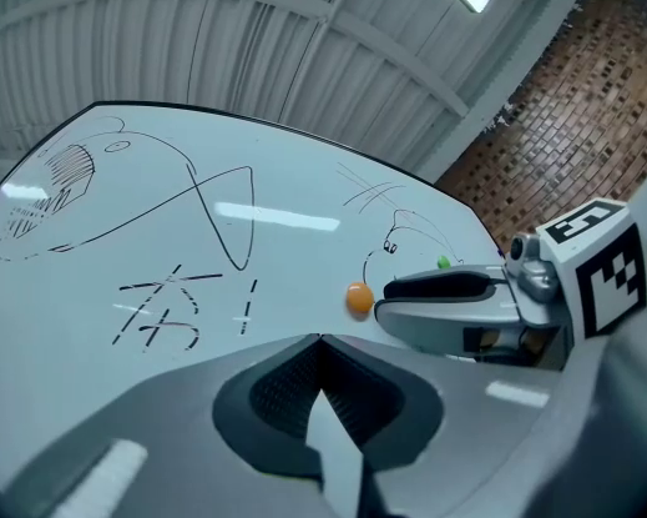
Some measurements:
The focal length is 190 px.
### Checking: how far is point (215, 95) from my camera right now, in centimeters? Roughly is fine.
96 cm

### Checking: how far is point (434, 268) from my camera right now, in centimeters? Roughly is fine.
28 cm

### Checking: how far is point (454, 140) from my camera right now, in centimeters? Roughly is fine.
125 cm

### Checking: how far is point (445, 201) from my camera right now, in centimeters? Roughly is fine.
51 cm

